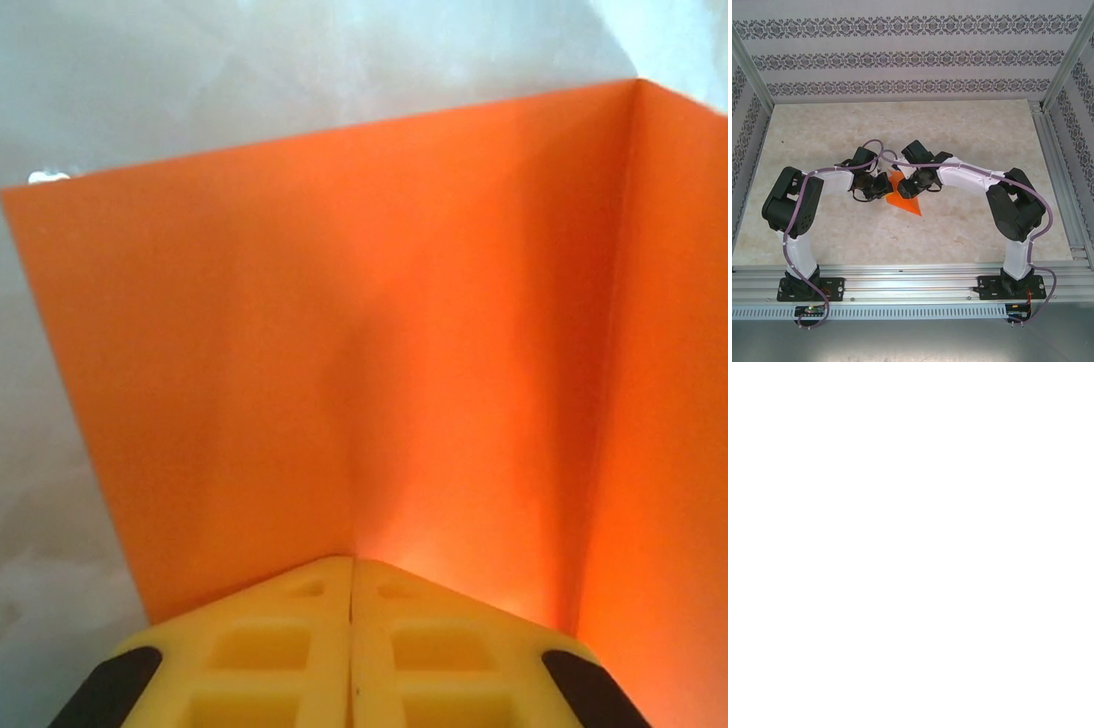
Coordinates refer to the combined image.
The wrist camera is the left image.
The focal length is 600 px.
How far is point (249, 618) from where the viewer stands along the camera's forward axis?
0.231 feet

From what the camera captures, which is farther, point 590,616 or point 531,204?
point 590,616

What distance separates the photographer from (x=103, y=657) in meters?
0.069

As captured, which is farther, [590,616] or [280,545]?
[590,616]

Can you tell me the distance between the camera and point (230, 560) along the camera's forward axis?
7.5 cm

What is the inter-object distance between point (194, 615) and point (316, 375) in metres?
0.032

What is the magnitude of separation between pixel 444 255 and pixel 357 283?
1.4 centimetres

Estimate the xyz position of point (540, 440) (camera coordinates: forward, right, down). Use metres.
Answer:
(0.100, 0.029, 0.013)

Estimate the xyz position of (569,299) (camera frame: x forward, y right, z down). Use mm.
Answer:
(94, 32, -10)

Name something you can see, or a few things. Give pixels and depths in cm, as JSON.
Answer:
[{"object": "thin bright orange paper sheet", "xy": [328, 365], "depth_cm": 7.3}]

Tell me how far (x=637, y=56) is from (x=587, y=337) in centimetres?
4.4

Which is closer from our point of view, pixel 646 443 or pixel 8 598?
pixel 8 598

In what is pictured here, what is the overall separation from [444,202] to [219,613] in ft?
0.189

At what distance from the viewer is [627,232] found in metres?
0.094

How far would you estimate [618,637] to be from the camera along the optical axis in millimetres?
108

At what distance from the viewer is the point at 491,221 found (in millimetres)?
81

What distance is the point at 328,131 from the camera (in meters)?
0.064

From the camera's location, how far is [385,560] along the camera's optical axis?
90 mm
